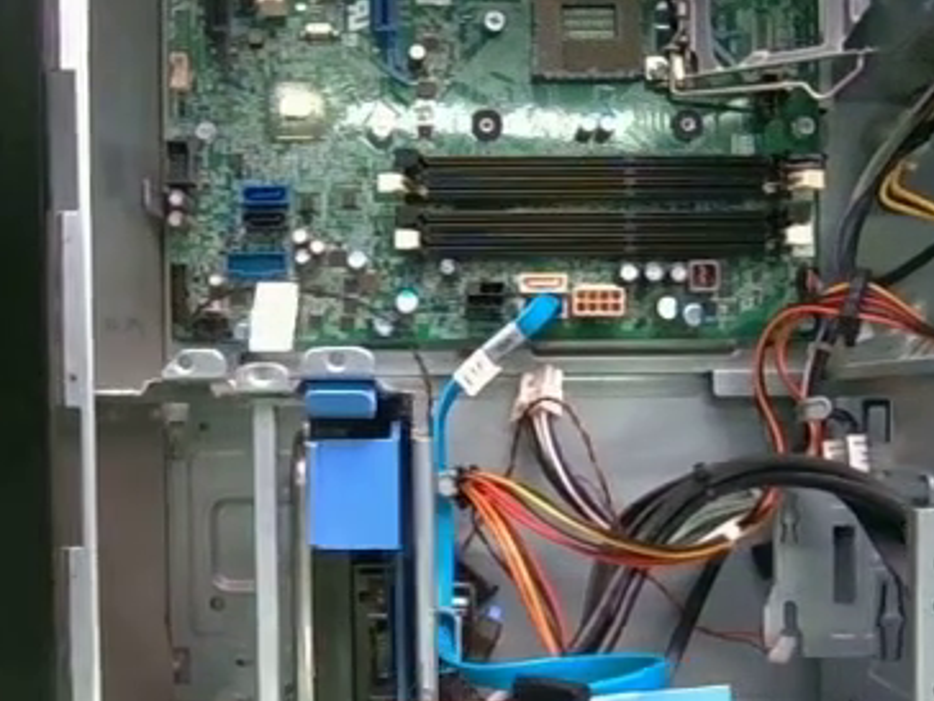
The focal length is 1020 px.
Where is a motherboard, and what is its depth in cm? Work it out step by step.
Pixel: (499, 55)
Endpoints: (165, 75), (830, 75)
Size in the image = 830 − 165 = 665 px
Actual size ≈ 24.4 cm
Depth = focal length × actual size / size in the image = 1020 × 24.4 / 665 = 37.4 cm
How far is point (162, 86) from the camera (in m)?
0.38
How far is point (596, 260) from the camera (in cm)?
38.0
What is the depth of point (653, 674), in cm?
22.6
